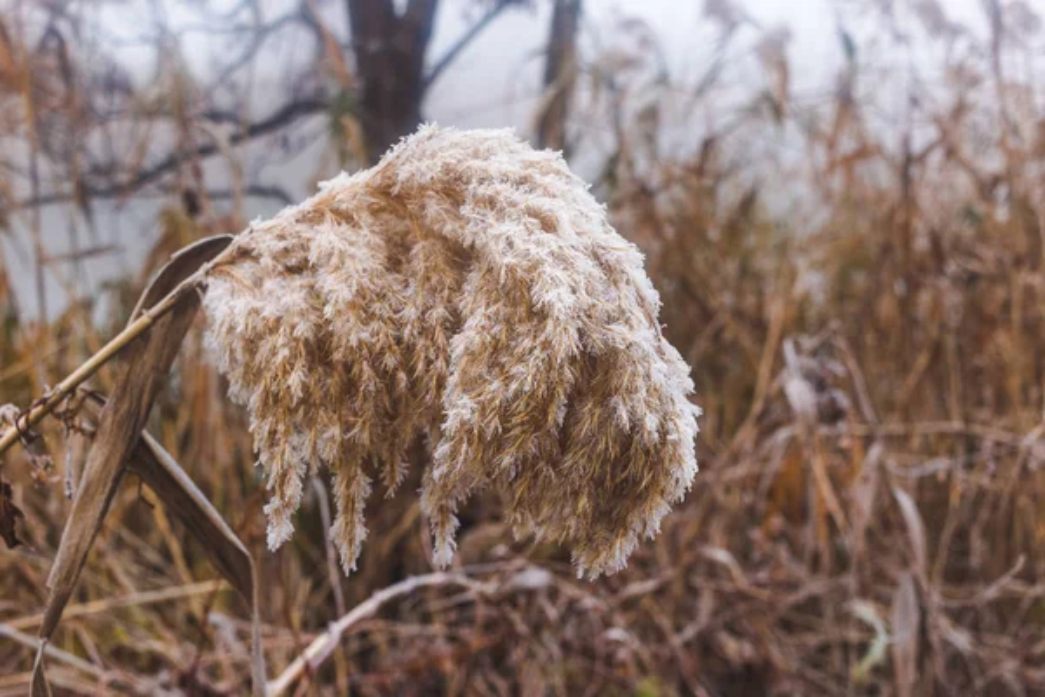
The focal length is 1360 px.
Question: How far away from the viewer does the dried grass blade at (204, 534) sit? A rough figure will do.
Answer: Approx. 559 mm

